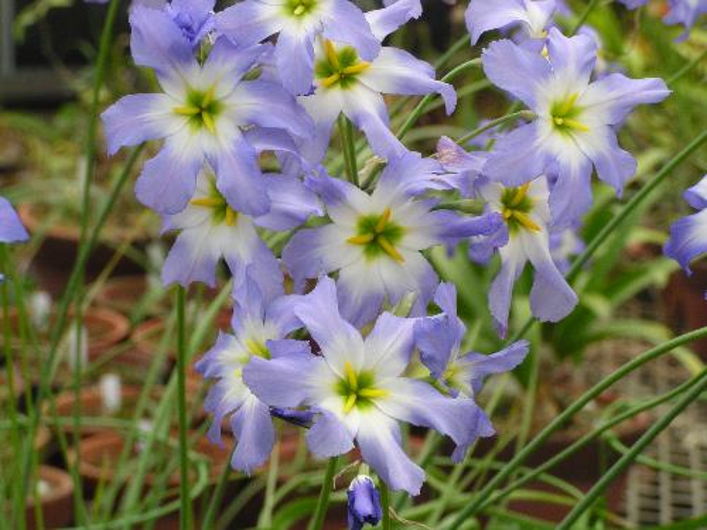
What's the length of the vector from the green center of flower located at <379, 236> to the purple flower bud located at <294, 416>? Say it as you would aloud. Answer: five centimetres
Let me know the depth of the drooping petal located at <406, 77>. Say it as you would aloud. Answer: fifty-eight centimetres
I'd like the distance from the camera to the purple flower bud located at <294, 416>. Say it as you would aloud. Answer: fifty-seven centimetres
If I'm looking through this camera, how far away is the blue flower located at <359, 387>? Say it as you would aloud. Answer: fifty-six centimetres
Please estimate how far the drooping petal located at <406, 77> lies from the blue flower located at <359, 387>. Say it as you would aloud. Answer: nine centimetres
